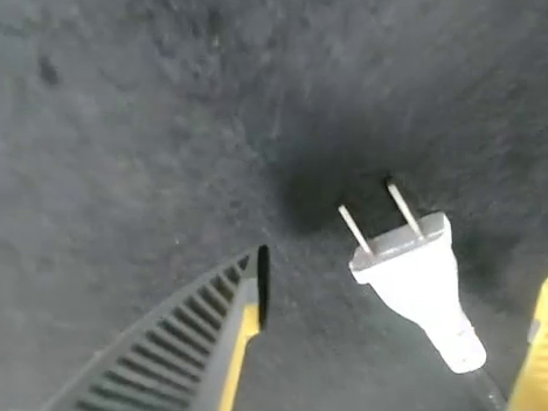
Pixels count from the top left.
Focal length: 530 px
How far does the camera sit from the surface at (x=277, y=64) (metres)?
Along the camera's viewing axis, the surface at (x=277, y=64) is 0.097 metres out.
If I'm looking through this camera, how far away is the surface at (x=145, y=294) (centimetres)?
Seen from the camera, the surface at (x=145, y=294) lies at a depth of 15.7 centimetres.
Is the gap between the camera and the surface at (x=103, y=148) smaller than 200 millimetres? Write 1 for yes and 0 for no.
1
